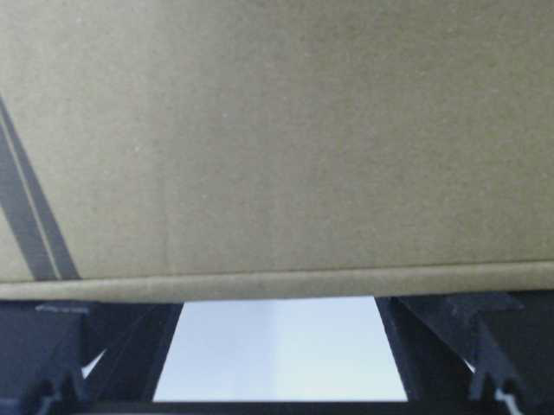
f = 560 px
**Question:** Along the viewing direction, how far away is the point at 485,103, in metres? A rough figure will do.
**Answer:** Roughly 0.08 m.

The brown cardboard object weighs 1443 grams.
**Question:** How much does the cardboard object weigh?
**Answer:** It weighs 1443 grams.

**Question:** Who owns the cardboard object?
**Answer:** The photo doesn't show who owns it, so I can't tell.

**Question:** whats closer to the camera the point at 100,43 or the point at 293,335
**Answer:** That's the point at 100,43.

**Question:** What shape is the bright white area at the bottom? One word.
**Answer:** Trapezoid

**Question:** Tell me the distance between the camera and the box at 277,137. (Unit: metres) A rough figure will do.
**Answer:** It's about 0.08 m away.

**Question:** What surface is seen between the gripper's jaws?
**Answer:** A plain, bright white surface is visible between the jaws.

